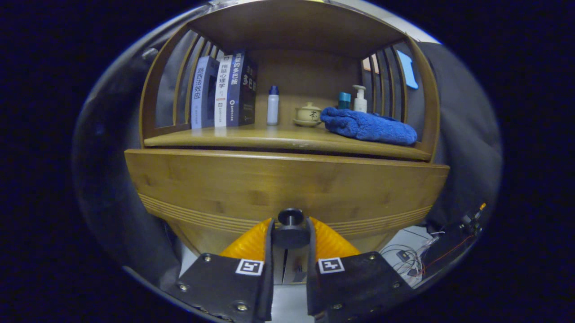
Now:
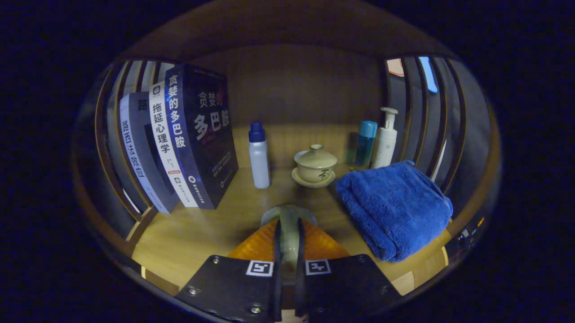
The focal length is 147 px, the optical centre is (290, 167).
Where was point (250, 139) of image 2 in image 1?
[270, 93]
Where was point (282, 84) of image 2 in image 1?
[291, 72]
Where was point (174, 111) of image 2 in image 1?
[236, 68]
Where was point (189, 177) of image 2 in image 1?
[231, 101]
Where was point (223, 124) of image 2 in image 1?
[253, 89]
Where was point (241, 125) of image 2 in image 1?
[261, 93]
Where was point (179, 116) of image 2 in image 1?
[238, 70]
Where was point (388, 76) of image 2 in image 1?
[363, 72]
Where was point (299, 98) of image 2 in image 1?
[301, 81]
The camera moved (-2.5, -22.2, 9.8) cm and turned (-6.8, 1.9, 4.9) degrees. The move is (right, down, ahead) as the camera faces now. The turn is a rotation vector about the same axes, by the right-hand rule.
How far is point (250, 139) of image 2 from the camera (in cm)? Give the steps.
Same point in image 1: (270, 93)
Lens distortion: too large to triangulate
Depth ≈ 22.8 cm
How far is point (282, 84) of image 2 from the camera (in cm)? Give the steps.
Same point in image 1: (291, 72)
Lens distortion: too large to triangulate
Depth ≈ 26.6 cm
